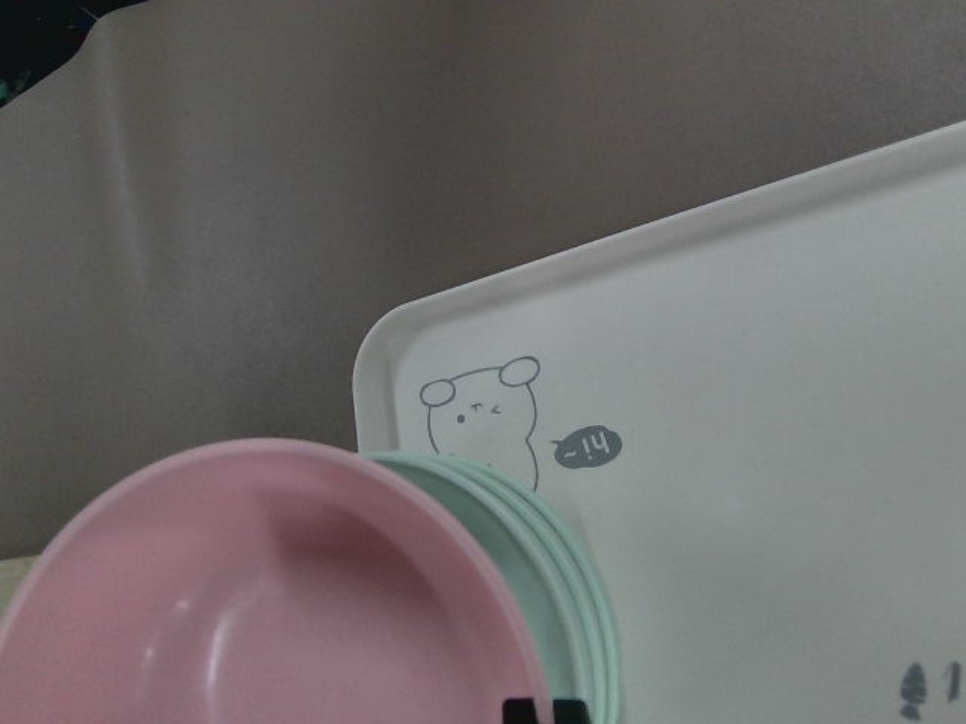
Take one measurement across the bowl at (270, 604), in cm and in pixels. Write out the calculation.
True size ≈ 12.4 cm
Opposite edges: (23, 582), (503, 582)
Size in pixels = 503 - 23 = 480 px
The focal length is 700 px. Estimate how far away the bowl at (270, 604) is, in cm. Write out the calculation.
Depth = focal length * true size / size in pixels = 700 * 12.4 / 480 = 18.1 cm
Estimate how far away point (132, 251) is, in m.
0.438
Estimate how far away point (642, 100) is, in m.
0.299
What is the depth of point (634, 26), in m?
0.307
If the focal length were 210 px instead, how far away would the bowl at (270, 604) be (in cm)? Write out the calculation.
Depth = focal length * true size / size in pixels = 210 * 12.4 / 480 = 5.4 cm
